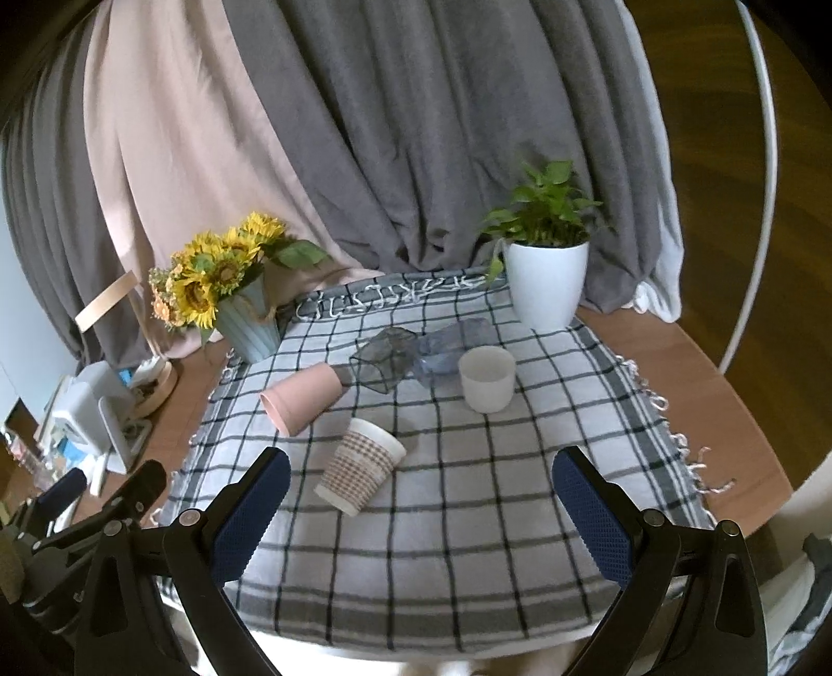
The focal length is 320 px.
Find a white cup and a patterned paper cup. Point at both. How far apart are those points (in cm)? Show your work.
White cup: at (486, 369), depth: about 37.4 cm
Patterned paper cup: at (368, 454), depth: about 31.0 cm
Difference in the image plane: about 15.5 cm
Depth difference = 37.4 - 31.0 = 6.4 cm
Distance = sqrt(difference in the image plane^2 + depth difference^2) = sqrt(15.5^2 + 6.4^2) = 16.8 cm
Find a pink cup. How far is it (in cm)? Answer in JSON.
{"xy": [293, 402], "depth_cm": 39.1}
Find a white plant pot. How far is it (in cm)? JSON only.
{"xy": [544, 277], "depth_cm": 43.5}
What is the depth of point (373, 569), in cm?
26.3
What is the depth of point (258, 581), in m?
0.25
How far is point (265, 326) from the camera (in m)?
0.56
